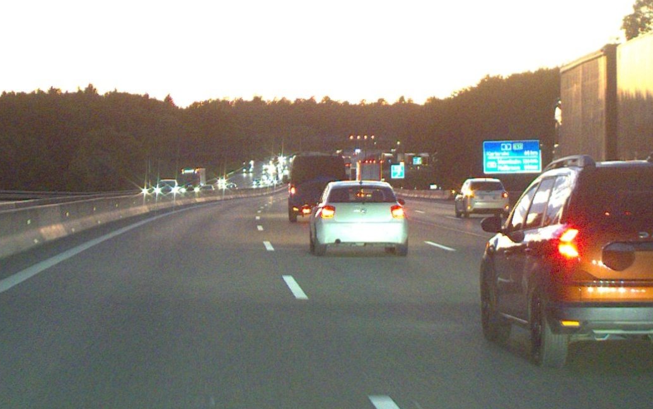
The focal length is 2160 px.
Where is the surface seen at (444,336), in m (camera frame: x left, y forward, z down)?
(-1.11, 20.40, 1.24)

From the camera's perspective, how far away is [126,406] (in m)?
14.2

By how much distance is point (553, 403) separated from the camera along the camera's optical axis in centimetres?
1467

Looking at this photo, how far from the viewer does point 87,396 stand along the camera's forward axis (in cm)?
1483

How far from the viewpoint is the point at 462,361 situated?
18.0 meters

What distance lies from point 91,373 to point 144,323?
17.6 feet

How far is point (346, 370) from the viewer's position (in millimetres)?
17051

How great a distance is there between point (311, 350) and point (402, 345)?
942 millimetres

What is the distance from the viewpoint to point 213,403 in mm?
14432

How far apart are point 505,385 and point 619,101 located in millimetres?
27511

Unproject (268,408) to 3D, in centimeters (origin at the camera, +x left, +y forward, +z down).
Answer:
(38, 1419, 133)

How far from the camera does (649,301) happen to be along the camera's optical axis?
1491cm

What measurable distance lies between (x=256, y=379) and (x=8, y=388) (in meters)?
2.01

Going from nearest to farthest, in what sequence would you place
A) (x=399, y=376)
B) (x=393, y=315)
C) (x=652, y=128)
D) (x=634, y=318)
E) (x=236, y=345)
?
(x=634, y=318) < (x=399, y=376) < (x=236, y=345) < (x=393, y=315) < (x=652, y=128)

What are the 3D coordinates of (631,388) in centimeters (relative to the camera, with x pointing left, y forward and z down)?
(-221, 1579, 132)

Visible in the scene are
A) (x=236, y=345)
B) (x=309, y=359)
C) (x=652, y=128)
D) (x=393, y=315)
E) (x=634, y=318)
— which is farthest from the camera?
(x=652, y=128)

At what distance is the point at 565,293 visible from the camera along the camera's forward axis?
16558mm

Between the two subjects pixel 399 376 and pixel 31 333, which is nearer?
pixel 399 376

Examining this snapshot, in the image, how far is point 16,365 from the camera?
17133 mm

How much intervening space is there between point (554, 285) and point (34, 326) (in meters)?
8.15

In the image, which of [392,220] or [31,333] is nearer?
[31,333]

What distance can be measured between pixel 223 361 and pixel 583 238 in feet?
10.6
